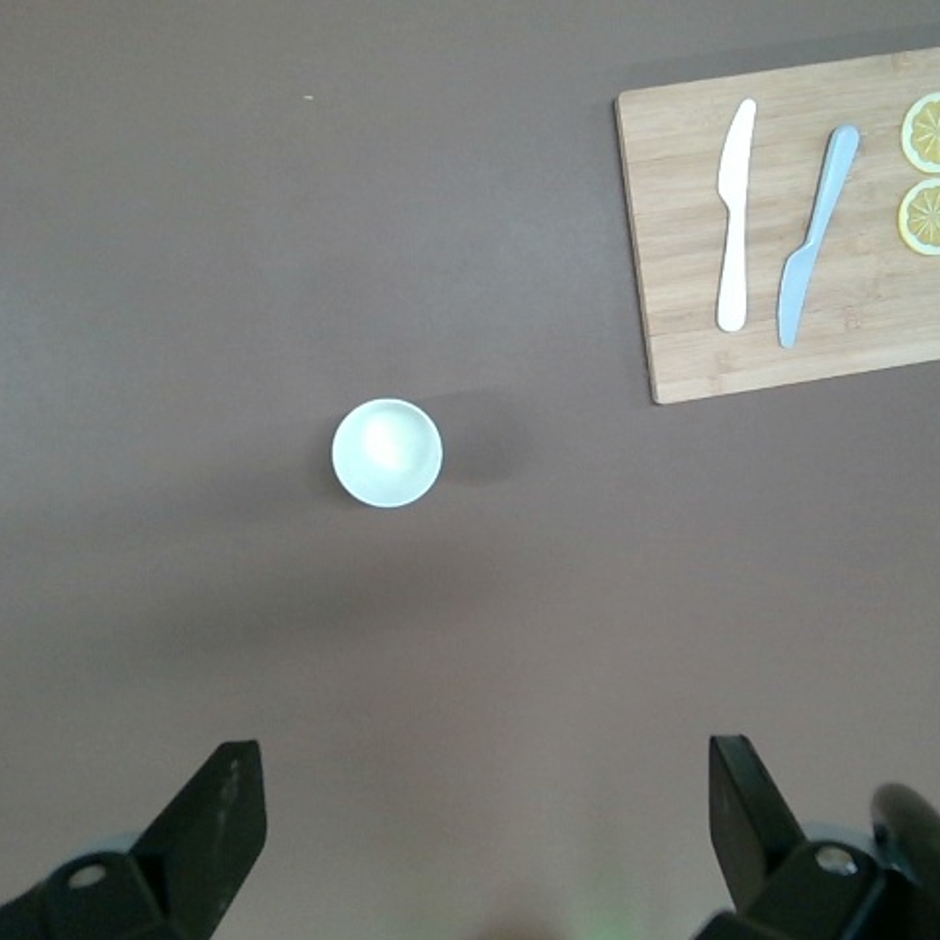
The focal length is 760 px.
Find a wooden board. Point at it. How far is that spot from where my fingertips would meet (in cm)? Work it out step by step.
Where the fingertips would meet: pixel (485, 749), depth ≈ 16.4 cm
Wooden board: pixel (886, 304), depth ≈ 61.2 cm
Ahead = object depth - fingertip depth = 61.2 - 16.4 = 44.8 cm
Right of the fingertips ≈ 29.5 cm
Down from the fingertips ≈ -19.7 cm
Distance = √(ahead² + right² + down²) = √(44.8² + 29.5² + (-19.7)²) = 57.1 cm
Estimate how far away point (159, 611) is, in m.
0.62
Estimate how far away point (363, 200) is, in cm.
57.7
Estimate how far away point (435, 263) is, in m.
0.59
